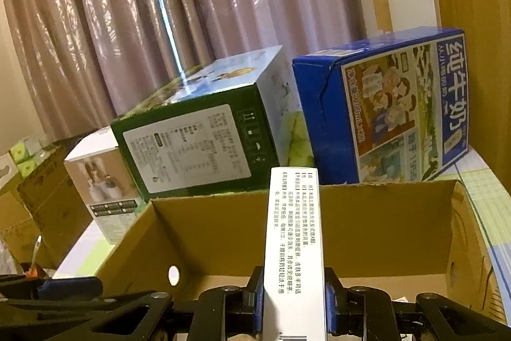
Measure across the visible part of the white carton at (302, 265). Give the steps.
True size ~ 2.3 cm
Opposite edges: (265, 265), (323, 265)
Apparent size = 323 - 265 = 58 px
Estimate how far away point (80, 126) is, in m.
1.49
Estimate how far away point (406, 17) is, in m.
0.61
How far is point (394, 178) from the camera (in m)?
0.42
